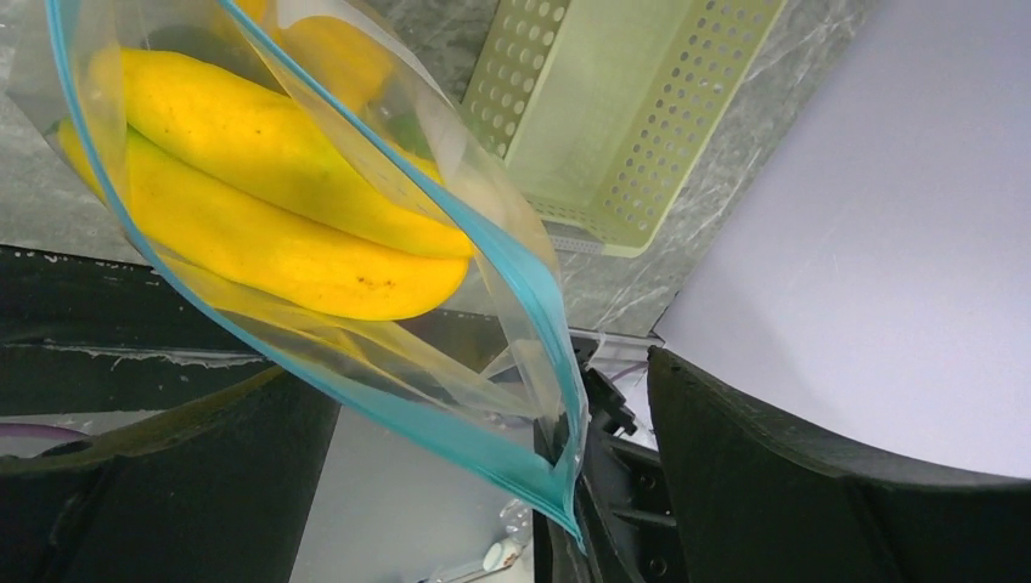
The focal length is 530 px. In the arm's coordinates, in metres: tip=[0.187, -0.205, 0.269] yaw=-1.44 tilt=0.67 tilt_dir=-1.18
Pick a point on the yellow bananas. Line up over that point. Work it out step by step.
Yellow bananas: pixel (268, 232)
Going straight down, the gripper lands at: (383, 242)
Gap right in the image ≈ -0.033 m
Gap up in the image ≈ 0.008 m
Image right, in the arm's axes = (cos(yaw), sin(yaw)) = (cos(-1.44), sin(-1.44)) = (0.130, -0.991)
Image up, in the arm's axes = (-sin(yaw), cos(yaw)) = (0.991, 0.130)
Move = gap right · image right + gap up · image up = -0.033 · (0.130, -0.991) + 0.008 · (0.991, 0.130) = (0.004, 0.034) m
New position = tip + move = (0.187, -0.205) + (0.004, 0.034) = (0.191, -0.171) m
Length of the move = √(0.004² + 0.034²) = 0.034 m
Already lined up (within 0.02 m)? 0.034 ≥ 0.02, so no
